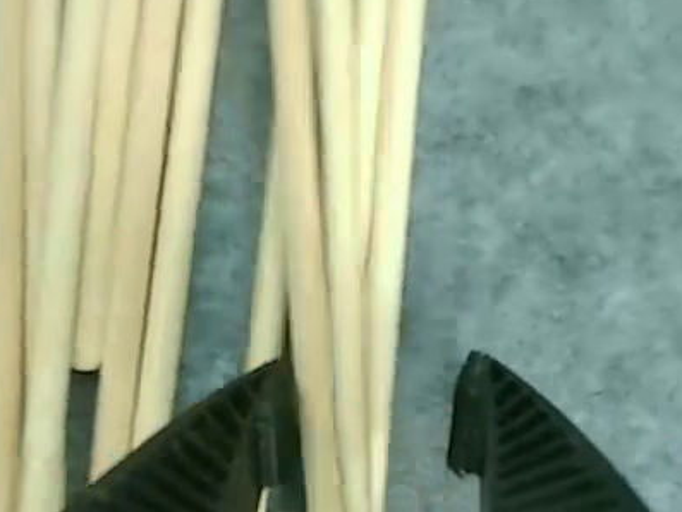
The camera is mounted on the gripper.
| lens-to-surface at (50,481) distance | 117 mm |
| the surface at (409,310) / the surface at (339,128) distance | 32 mm |
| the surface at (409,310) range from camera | 125 mm |
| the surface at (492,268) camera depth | 125 mm |
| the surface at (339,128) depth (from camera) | 113 mm |
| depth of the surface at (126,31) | 113 mm |
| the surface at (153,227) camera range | 116 mm |
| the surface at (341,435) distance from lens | 116 mm |
